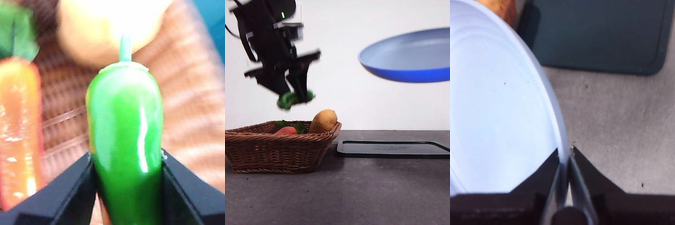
- Is the pepper at 125,138 more distant from the camera than 17 cm? Answer yes or no.
- no
- i need the depth for the potato at 113,2
Roughly is fine.
- ~18 cm
- What's the 3D distance the carrot at 13,122 to the pepper at 125,138? Roughly is fine.
- ~13 cm
- what depth is the carrot at 13,122 at
Roughly is fine.
- ~20 cm
- Along the camera's optical axis, how much farther is the surface at 38,74 than the surface at 164,189? Roughly is fine.
- ~14 cm
- Find the distance between the potato at 113,2 and the surface at 32,183. Roughly is fine.
- ~14 cm
- What depth does the camera see the surface at 219,29 at? Roughly is fine.
- ~28 cm
- In terms of depth, which comes first from the camera: the surface at 137,12 or the surface at 32,183?
- the surface at 137,12
